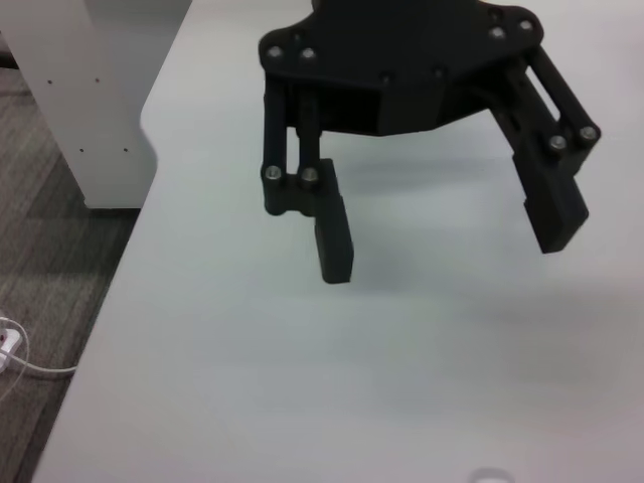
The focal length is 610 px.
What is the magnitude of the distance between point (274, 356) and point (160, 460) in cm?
5.6

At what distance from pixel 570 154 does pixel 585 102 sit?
0.190m

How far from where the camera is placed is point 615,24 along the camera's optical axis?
406 mm

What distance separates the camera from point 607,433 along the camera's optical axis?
0.703 ft

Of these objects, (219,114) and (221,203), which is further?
(219,114)

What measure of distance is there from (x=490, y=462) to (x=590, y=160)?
17.5cm

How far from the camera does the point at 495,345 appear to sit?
24.2cm

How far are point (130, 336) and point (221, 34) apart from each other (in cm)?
25.9

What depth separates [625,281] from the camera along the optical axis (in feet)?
0.851

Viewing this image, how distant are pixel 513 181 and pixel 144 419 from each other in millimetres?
204

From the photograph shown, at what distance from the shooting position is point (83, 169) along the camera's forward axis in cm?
146.8

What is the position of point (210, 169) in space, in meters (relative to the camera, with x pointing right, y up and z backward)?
(-0.064, 0.040, -0.332)

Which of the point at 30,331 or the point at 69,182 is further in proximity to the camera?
the point at 69,182

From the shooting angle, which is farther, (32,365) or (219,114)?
(32,365)

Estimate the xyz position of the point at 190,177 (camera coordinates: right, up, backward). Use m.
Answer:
(-0.074, 0.035, -0.328)

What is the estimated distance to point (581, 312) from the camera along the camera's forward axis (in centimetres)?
25.0

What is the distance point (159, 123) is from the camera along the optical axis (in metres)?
0.365

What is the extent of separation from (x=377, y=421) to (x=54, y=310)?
4.378ft

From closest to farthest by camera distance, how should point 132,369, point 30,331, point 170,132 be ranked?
point 132,369 → point 170,132 → point 30,331

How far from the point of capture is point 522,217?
289 millimetres

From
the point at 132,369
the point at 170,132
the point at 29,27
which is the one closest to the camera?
the point at 132,369

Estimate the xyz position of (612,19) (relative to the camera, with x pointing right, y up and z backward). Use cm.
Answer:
(18.9, 14.9, -41.1)

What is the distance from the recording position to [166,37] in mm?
795
